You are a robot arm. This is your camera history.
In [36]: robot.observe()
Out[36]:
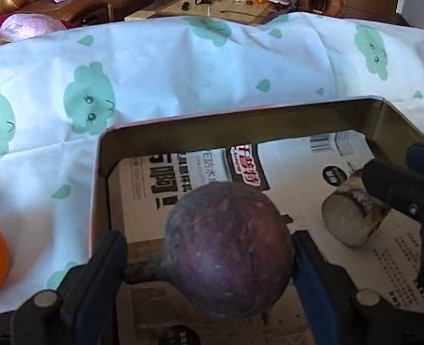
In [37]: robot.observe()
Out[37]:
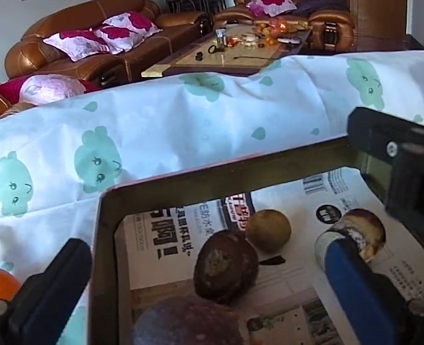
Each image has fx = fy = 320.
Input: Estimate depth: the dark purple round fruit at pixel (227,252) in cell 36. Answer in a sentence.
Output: Judging by eye, the dark purple round fruit at pixel (227,252) in cell 36 is 3.5in from the camera.
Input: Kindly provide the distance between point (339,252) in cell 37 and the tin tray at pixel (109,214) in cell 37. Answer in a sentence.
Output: As the crow flies, point (339,252) in cell 37 to the tin tray at pixel (109,214) in cell 37 is 5.8in.
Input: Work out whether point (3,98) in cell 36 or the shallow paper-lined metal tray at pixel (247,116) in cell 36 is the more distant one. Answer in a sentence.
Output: Comparing point (3,98) in cell 36 with the shallow paper-lined metal tray at pixel (247,116) in cell 36, the object at greater depth is point (3,98) in cell 36.
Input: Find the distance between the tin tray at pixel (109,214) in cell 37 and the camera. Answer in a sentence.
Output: The camera's distance to the tin tray at pixel (109,214) in cell 37 comes out to 7.7in.
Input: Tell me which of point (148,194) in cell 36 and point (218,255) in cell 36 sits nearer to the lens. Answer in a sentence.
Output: Comparing how far point (148,194) in cell 36 and point (218,255) in cell 36 are from the camera, the nearer is point (218,255) in cell 36.
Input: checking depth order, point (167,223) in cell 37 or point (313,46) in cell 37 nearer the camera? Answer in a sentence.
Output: Out of point (167,223) in cell 37 and point (313,46) in cell 37, closest to the camera is point (167,223) in cell 37.
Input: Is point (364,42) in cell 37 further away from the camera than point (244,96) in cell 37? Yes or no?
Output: yes
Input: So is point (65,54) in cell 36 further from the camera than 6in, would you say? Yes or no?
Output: yes
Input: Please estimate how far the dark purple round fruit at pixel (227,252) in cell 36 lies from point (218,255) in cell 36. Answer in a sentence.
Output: The distance of the dark purple round fruit at pixel (227,252) in cell 36 from point (218,255) in cell 36 is about 0.1in.
